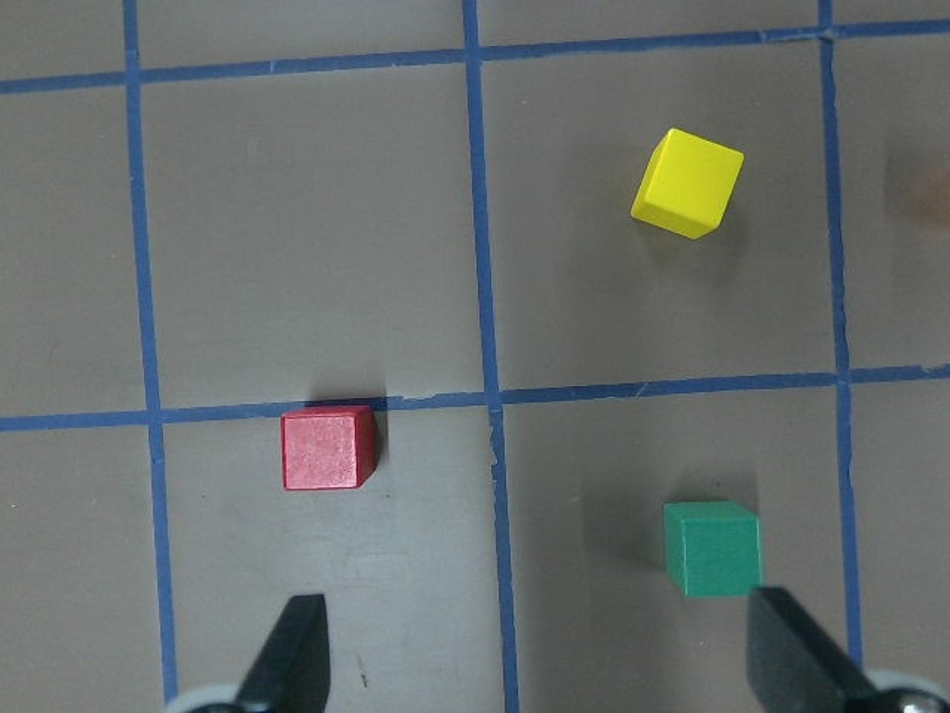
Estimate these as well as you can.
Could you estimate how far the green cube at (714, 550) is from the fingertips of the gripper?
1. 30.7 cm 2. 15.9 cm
1
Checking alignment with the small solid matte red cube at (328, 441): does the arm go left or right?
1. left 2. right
1
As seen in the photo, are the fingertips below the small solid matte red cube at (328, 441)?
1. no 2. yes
2
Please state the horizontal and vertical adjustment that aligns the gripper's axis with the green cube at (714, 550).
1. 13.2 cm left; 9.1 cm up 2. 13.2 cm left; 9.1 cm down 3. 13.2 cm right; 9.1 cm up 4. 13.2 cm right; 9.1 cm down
4
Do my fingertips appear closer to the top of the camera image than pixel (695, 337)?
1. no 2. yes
1
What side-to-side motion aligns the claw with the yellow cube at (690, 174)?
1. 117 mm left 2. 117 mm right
2
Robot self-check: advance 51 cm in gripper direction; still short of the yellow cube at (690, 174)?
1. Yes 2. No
2
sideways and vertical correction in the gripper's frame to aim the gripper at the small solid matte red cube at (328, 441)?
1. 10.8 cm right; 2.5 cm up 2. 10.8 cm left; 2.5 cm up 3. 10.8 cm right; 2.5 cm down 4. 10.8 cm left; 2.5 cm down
4
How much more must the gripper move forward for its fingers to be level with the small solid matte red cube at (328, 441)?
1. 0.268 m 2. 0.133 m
1
